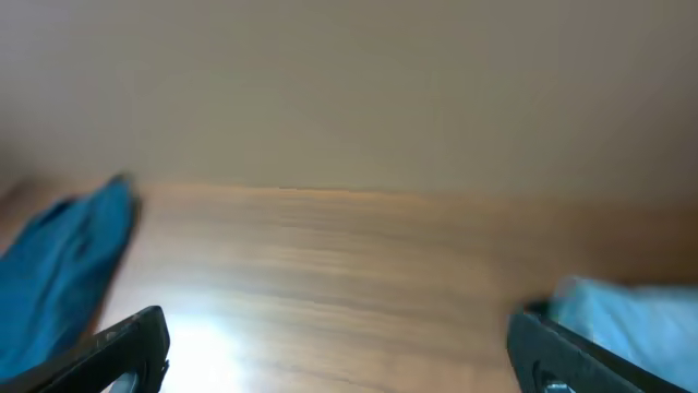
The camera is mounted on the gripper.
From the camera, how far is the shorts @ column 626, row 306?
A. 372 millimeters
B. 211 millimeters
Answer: A. 372 millimeters
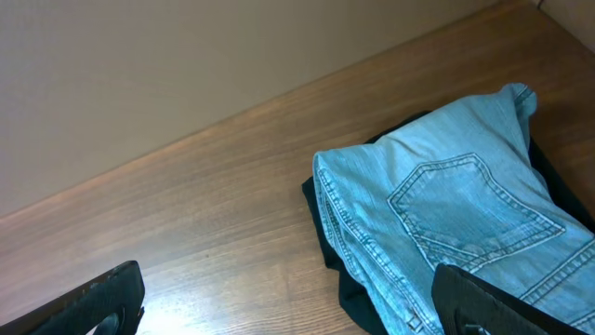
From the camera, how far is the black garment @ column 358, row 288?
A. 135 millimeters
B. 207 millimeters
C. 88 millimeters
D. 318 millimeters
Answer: D. 318 millimeters
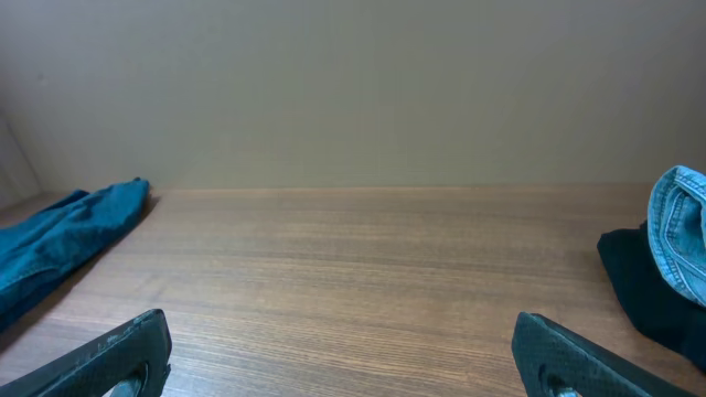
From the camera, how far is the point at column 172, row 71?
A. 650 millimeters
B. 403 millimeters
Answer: A. 650 millimeters
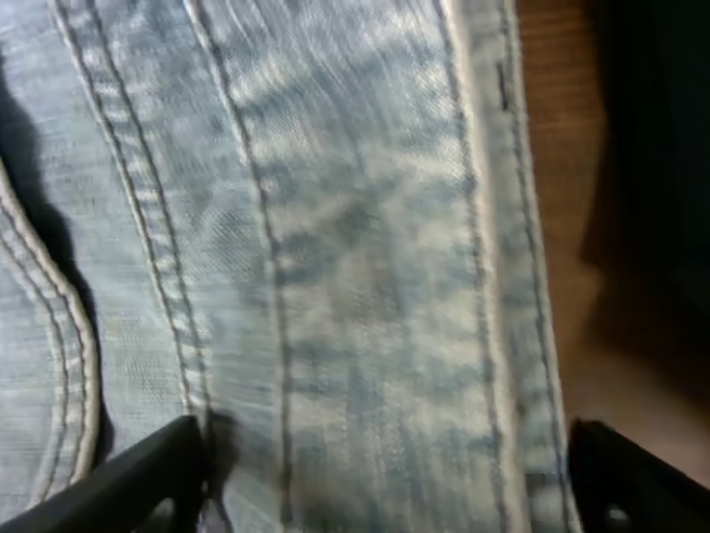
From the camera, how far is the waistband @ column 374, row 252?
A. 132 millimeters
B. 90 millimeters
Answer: B. 90 millimeters
